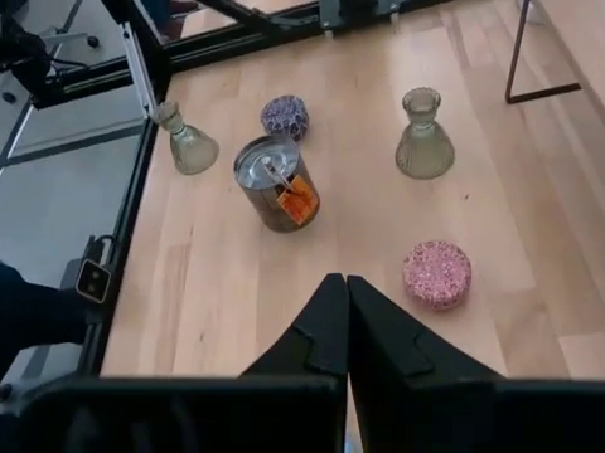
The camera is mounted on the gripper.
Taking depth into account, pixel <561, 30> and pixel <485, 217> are 182 millimetres apart.
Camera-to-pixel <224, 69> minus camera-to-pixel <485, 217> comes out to 275 millimetres.
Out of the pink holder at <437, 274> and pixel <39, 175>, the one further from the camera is pixel <39, 175>.
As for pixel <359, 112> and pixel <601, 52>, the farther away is pixel <359, 112>.
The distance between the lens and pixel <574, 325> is 354 millimetres.
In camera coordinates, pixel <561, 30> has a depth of 341 millimetres.
